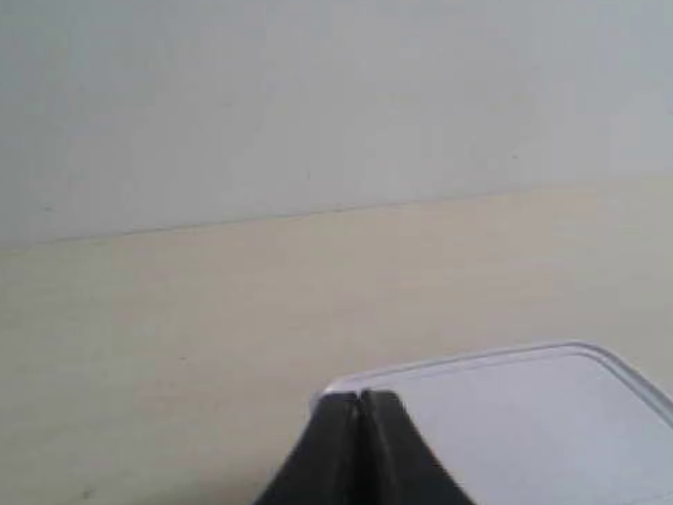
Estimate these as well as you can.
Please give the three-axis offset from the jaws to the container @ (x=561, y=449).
To bring the fingertips to the container @ (x=561, y=449), the gripper must move 96 millimetres right, 122 millimetres down and 166 millimetres forward.
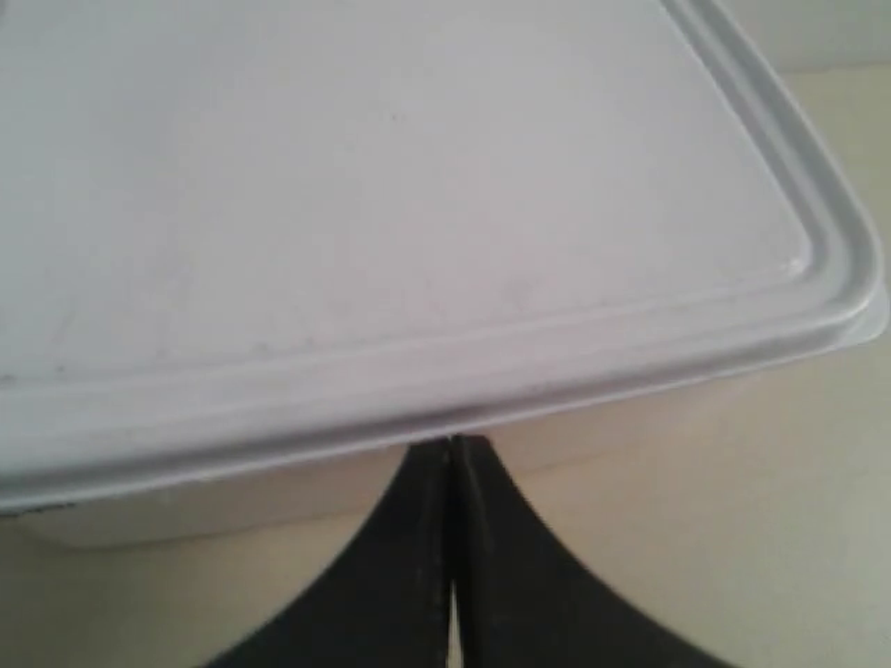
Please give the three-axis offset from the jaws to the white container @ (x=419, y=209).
To bring the fingertips to the white container @ (x=419, y=209), the gripper must move 6 millimetres left, 43 millimetres up and 29 millimetres forward.
